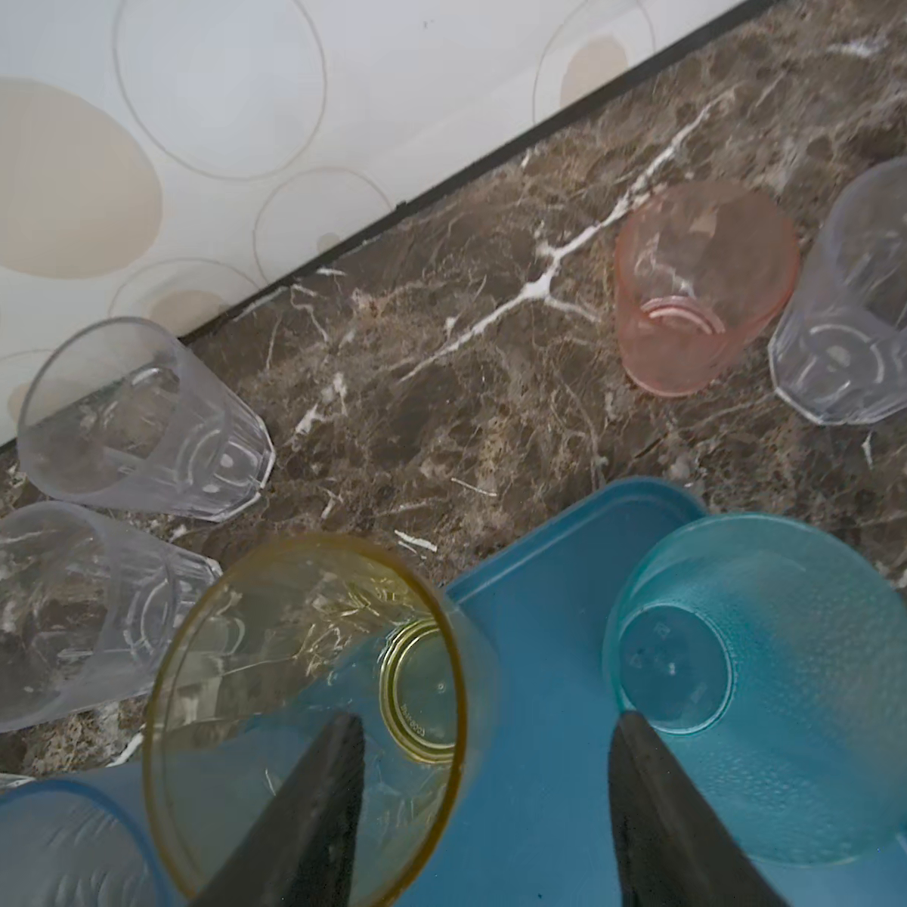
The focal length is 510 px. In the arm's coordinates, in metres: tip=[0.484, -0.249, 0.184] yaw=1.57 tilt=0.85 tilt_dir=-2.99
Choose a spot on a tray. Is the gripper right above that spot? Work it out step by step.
Tray: at (524, 848)
Where the gripper would land: (538, 697)
Offset right in the picture ≈ -0.009 m
Offset up in the picture ≈ -0.057 m
Picture right, in the arm's axes = (cos(yaw), sin(yaw)) = (cos(1.57), sin(1.57)) = (0.001, 1.000)
Picture up, in the arm's axes = (-sin(yaw), cos(yaw)) = (-1.000, 0.001)
Move = offset right × picture right + offset up × picture up = -0.009 × (0.001, 1.000) + (-0.057) × (-1.000, 0.001) = (0.057, -0.009) m
New position = tip + move = (0.484, -0.249) + (0.057, -0.009) = (0.541, -0.258) m
Length of the move = √(0.057² + (-0.009)²) = 0.058 m
Lined up (within 0.02 m)? 0.058 ≥ 0.02, so no
